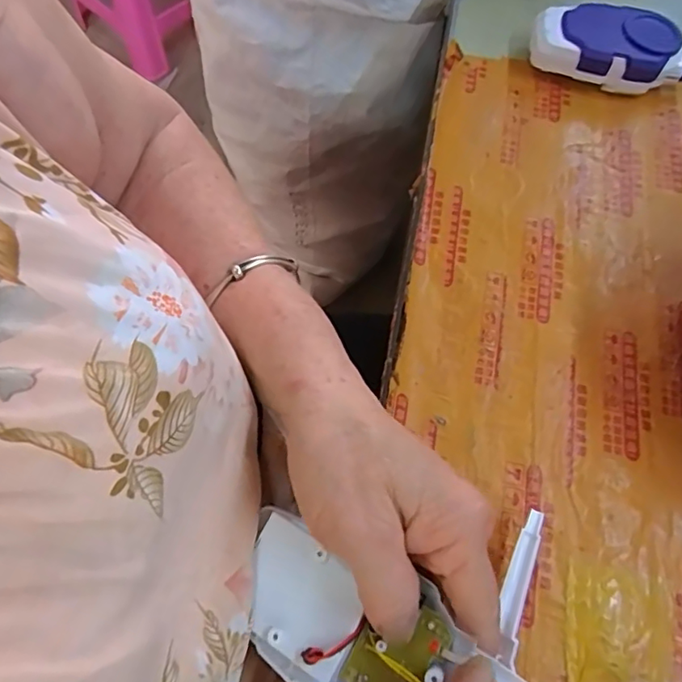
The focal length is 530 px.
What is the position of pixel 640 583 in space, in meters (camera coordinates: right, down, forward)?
(0.153, 0.124, 0.273)

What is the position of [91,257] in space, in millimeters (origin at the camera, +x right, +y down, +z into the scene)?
(-80, -27, 172)

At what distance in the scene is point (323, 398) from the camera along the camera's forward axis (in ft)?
0.72

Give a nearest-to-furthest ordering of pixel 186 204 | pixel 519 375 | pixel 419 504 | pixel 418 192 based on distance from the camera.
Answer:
pixel 419 504 < pixel 186 204 < pixel 519 375 < pixel 418 192

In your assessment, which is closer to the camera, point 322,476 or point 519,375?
point 322,476

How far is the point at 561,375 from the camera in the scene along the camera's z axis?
32.0cm

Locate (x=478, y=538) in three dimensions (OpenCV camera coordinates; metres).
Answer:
(0.052, 0.075, 0.202)

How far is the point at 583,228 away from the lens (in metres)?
0.36

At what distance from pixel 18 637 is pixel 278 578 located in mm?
114

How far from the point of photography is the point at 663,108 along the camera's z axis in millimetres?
412

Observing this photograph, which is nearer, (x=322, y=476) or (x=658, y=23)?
(x=322, y=476)

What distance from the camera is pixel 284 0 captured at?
0.50 m

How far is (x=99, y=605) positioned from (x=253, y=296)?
0.451ft

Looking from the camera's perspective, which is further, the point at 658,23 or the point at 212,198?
the point at 658,23

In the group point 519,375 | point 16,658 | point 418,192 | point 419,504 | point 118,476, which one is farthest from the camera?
point 418,192

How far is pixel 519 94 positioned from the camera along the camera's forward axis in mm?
413

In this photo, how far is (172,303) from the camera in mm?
196

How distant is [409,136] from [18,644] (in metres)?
0.70

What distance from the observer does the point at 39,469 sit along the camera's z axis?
0.15m

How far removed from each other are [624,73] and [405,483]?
14.46 inches

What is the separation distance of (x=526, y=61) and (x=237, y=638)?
44.0 centimetres

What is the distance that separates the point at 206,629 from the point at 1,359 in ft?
0.46

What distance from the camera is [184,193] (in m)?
0.28
